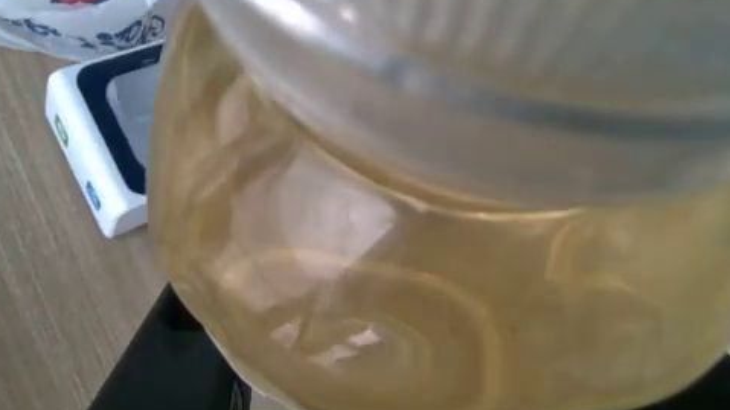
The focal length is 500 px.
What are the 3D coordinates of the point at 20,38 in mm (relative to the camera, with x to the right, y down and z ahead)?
(-202, -98, 282)

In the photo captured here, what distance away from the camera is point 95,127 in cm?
27.1

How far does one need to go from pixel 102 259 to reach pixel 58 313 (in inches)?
1.53

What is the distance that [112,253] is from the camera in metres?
0.308

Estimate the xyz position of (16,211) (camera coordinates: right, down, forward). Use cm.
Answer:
(-20.8, 0.4, 28.7)

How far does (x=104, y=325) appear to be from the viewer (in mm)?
295

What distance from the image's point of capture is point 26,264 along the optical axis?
0.283m

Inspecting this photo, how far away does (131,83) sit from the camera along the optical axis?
28.6cm

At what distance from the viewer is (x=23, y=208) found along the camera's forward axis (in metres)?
0.290

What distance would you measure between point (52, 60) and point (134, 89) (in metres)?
0.086

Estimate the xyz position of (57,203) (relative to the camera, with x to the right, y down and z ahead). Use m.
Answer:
(-0.191, -0.001, 0.300)

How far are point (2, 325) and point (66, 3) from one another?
0.184 meters

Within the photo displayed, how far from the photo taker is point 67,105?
27.7cm

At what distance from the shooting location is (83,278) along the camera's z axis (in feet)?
0.971

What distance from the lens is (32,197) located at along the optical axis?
294 mm
